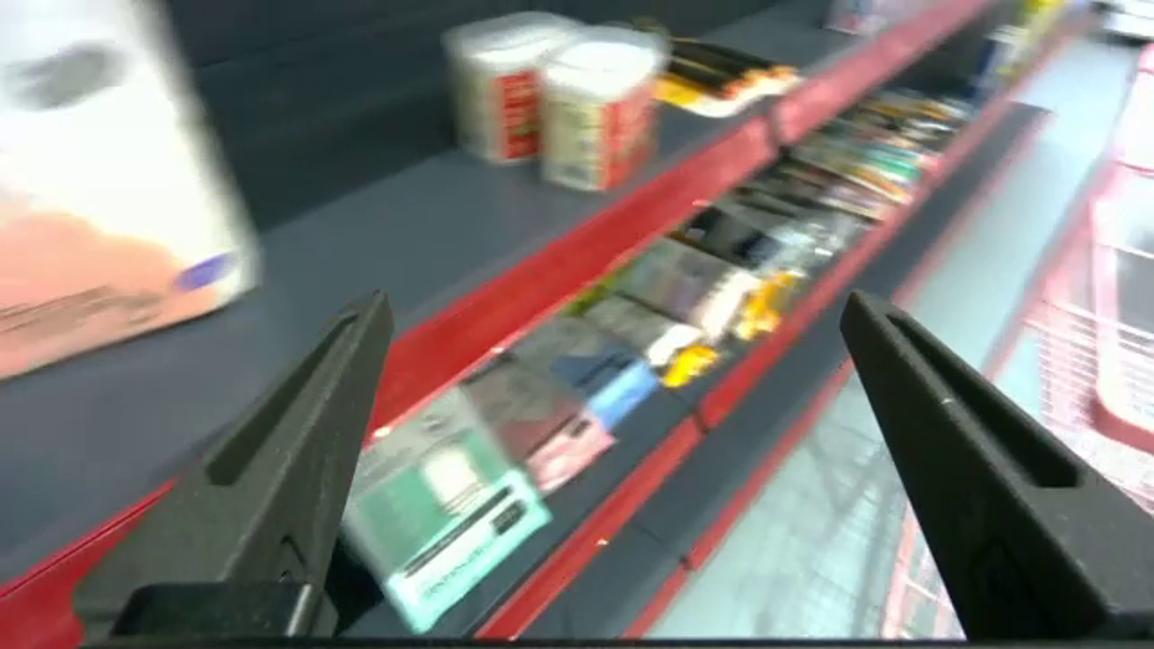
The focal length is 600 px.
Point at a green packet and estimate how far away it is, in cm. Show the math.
Pixel: (446, 507)
Edges: (364, 562), (505, 454)
Size in the image = √((505 − 364)² + (562 − 454)²) = 178 px
Actual size ≈ 17.5 cm
Distance from the camera = focal length × actual size ÷ size in the image = 600 × 17.5 ÷ 178 = 59.0 cm
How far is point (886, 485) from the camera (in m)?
1.27
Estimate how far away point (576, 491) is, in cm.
70.2
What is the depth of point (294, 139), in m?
0.47
